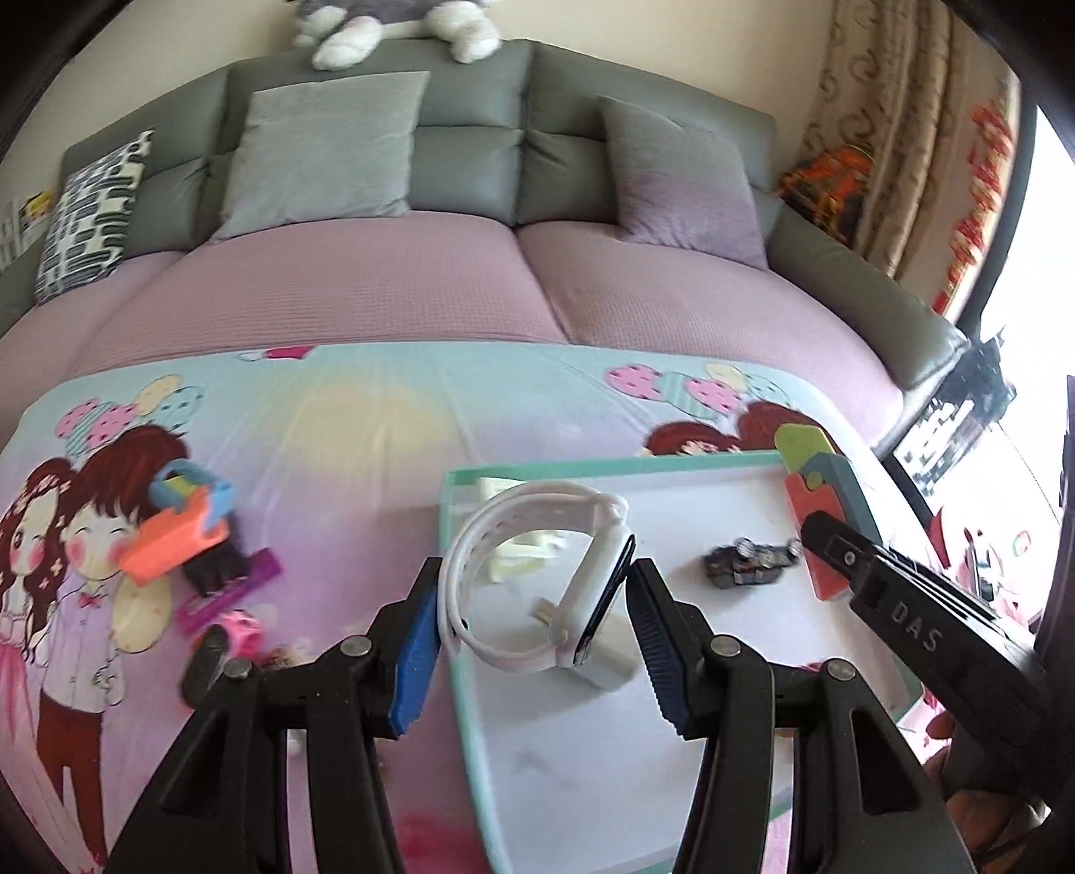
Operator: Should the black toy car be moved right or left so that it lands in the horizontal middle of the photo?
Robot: Left.
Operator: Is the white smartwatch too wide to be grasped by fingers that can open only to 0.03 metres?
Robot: Yes.
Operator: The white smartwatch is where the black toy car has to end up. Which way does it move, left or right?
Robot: Left.
